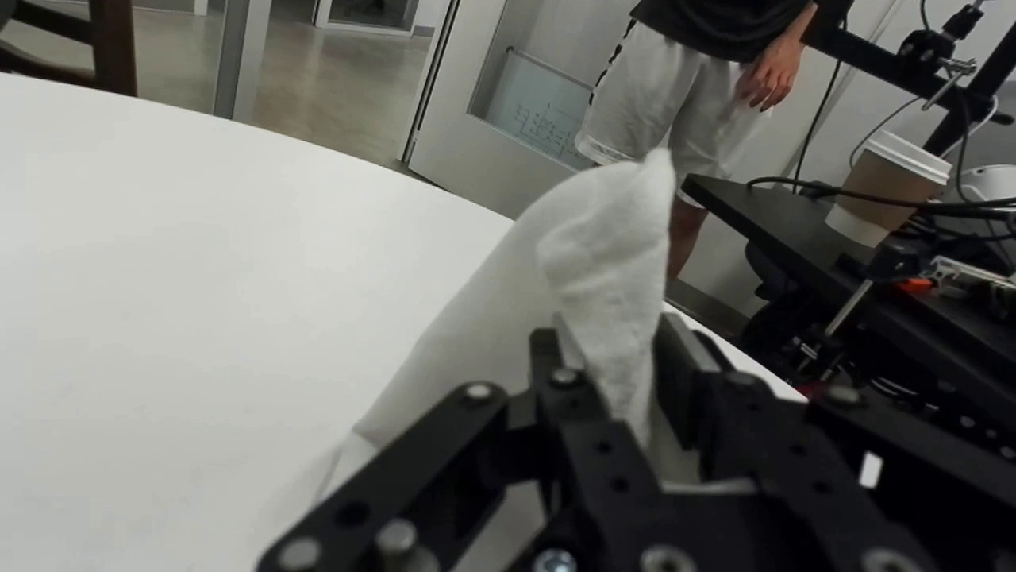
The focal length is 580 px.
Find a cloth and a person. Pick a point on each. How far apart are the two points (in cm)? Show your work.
Cloth: pixel (607, 262), depth ≈ 15.8 cm
Person: pixel (667, 88), depth ≈ 138.2 cm
Difference in the image plane ≈ 58.2 cm
Depth difference = 138.2 − 15.8 = 122.4 cm
Straight-line distance = √(difference in the image plane² + depth difference²) = √(58.2² + 122.4²) = 135.5 cm
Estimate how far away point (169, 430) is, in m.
0.203
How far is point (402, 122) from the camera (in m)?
2.914
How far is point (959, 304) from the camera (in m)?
0.489
